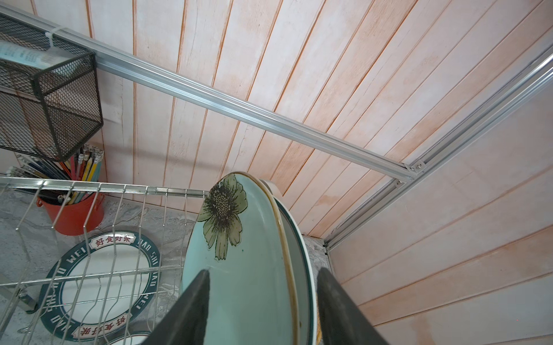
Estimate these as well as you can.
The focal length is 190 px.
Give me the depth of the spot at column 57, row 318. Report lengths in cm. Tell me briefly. Roughly 35.4 cm.
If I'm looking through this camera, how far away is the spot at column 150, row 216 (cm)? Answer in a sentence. I'd say 54.8 cm.
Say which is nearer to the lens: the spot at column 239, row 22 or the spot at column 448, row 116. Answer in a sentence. It looks like the spot at column 239, row 22 is nearer.
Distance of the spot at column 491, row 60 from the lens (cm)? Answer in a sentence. It's about 37.4 cm away.
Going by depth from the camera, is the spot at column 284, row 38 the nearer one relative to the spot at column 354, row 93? yes
